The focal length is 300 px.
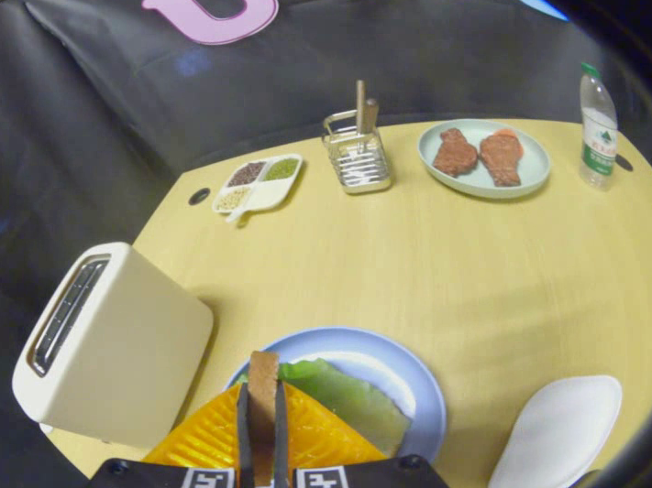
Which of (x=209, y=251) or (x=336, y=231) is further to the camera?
(x=209, y=251)

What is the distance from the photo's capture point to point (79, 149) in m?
0.570

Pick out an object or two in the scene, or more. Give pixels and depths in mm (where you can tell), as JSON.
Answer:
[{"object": "wire rack", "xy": [358, 156]}, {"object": "empty white tray", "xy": [557, 435]}, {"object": "cream toaster", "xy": [113, 347], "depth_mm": 193}, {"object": "leafy greens", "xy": [345, 395]}, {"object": "water bottle", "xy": [599, 128]}, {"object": "pale blue plate", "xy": [405, 370], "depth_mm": 233}]

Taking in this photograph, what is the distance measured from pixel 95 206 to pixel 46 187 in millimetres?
164

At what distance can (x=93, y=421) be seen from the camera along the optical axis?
154 mm

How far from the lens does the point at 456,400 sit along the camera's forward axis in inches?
8.45

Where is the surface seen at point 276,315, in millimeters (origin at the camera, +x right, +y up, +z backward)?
(-55, -94, -331)

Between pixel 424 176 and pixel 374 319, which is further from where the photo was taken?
pixel 424 176

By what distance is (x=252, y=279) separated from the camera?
381 mm

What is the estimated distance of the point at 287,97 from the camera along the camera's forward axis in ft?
2.105

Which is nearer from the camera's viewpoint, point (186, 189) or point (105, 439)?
point (105, 439)

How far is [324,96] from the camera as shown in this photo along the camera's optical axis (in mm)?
632

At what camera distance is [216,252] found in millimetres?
444

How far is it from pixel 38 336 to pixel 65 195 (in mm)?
581

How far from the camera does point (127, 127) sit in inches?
27.09

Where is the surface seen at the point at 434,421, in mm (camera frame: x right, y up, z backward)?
(96, -155, -189)

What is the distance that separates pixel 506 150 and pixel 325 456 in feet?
1.557

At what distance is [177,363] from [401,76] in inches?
28.09
